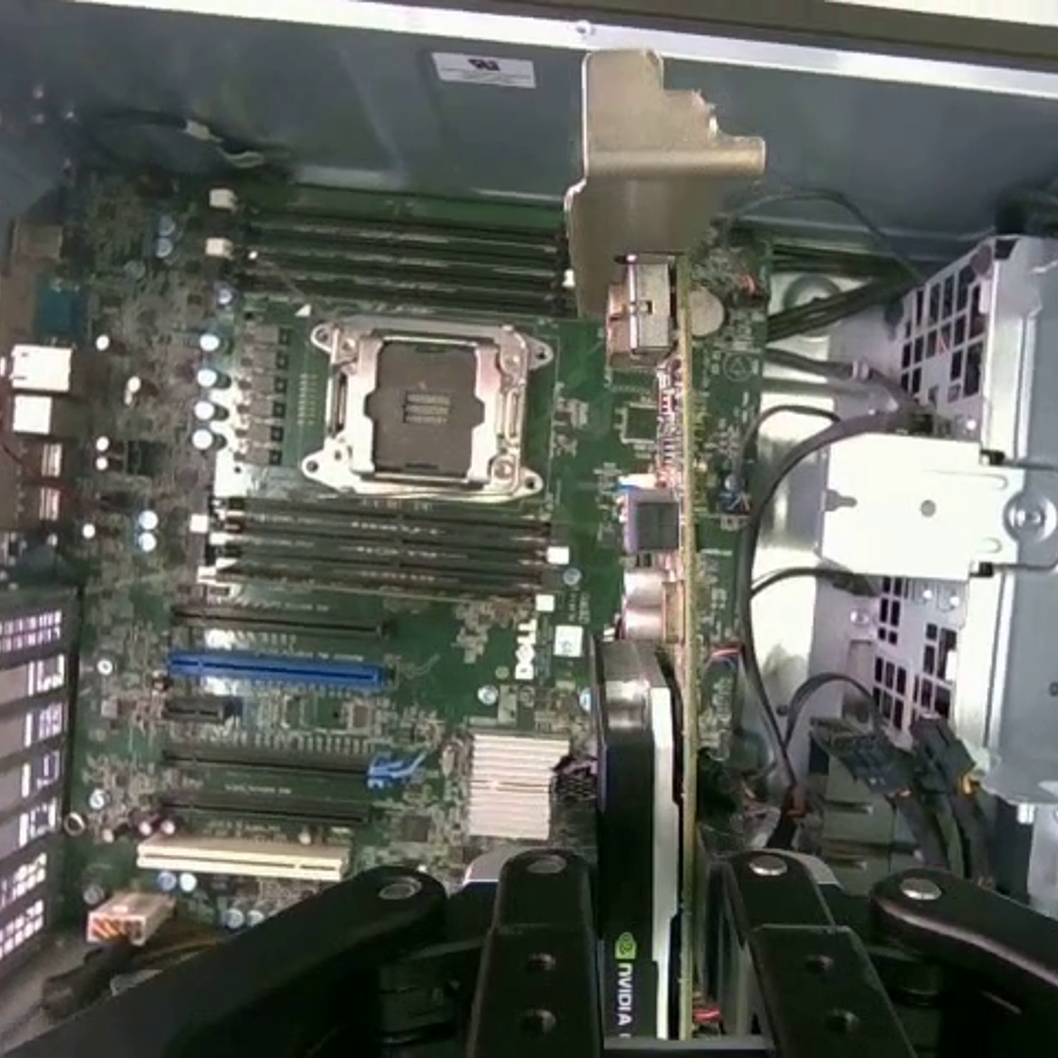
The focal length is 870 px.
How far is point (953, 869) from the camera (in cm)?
30.1
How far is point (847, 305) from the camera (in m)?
0.39
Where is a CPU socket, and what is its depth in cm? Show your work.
Pixel: (424, 402)
Opposite edges: (327, 403), (522, 416)
Span in pixels = √((522 - 327)² + (416 - 403)²) = 195 px
Physical span ≈ 8.3 cm
Depth = focal length · physical span / span in pixels = 870 · 8.3 / 195 = 37.0 cm
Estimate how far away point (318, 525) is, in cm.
37.1
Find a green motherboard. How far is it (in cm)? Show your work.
Pixel: (439, 618)
Opposite edges: (74, 548), (733, 571)
Span in pixels = √((733 - 74)² + (571 - 548)²) = 659 px
Physical span ≈ 28.3 cm
Depth = focal length · physical span / span in pixels = 870 · 28.3 / 659 = 37.4 cm
